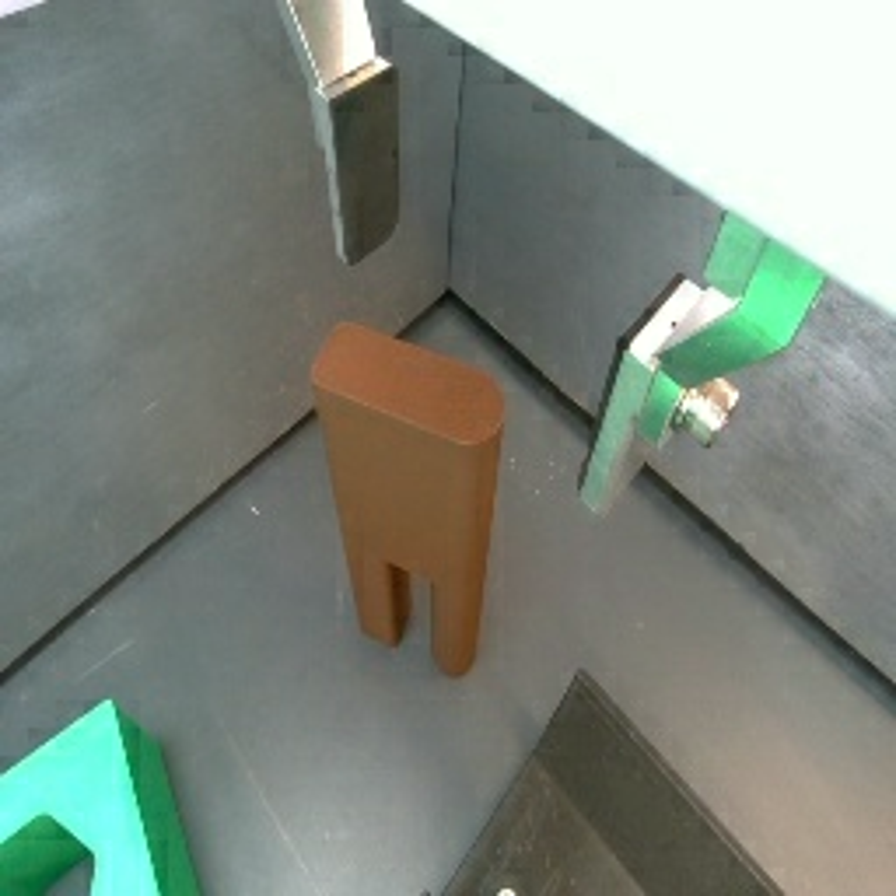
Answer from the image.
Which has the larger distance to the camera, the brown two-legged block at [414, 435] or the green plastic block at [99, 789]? green plastic block
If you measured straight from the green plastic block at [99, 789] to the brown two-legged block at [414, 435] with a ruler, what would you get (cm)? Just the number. 16.8
